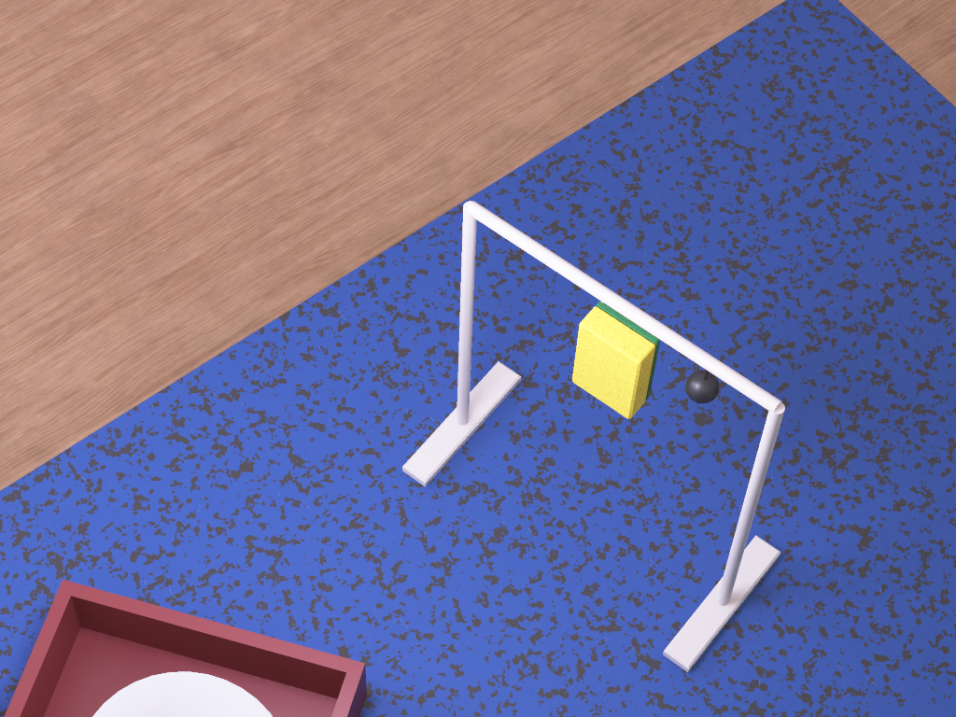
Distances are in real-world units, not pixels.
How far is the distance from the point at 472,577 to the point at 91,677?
382 millimetres

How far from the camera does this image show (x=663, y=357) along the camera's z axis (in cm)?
231.7

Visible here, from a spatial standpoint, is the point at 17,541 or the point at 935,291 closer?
the point at 17,541

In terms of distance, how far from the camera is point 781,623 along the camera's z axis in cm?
216.3

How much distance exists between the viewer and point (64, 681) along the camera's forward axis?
211.0 centimetres

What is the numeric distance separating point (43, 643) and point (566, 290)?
67.5 cm

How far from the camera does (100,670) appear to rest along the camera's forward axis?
211.7 cm

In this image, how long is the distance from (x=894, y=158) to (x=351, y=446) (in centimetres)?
70.3

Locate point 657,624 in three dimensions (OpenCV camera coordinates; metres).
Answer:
(0.176, 0.260, 2.159)

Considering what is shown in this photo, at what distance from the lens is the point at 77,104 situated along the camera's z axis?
10.806 ft

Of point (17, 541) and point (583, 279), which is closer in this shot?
point (583, 279)

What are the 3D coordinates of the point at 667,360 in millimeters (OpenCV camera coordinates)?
(200, 2, 2315)

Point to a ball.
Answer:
[702, 387]

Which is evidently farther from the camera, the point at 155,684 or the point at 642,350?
the point at 155,684

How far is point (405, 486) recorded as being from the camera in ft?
7.319

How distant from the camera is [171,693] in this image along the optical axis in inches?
79.72

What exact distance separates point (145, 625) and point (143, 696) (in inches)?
3.62

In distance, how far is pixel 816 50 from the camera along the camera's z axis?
2.535m
